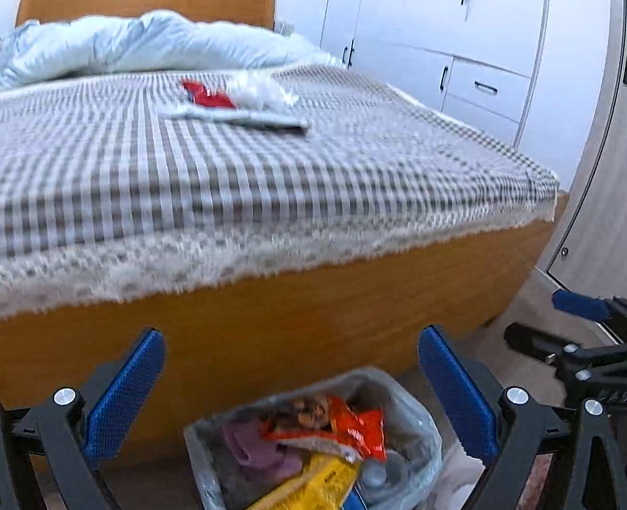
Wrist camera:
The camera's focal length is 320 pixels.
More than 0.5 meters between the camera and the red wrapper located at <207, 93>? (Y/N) N
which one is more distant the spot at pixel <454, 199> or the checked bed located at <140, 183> the spot at pixel <454, 199>
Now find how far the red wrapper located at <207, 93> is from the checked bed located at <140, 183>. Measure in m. 0.255 meters
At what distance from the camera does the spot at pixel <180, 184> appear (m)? 0.179 meters
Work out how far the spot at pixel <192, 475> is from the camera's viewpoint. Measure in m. 0.382 meters
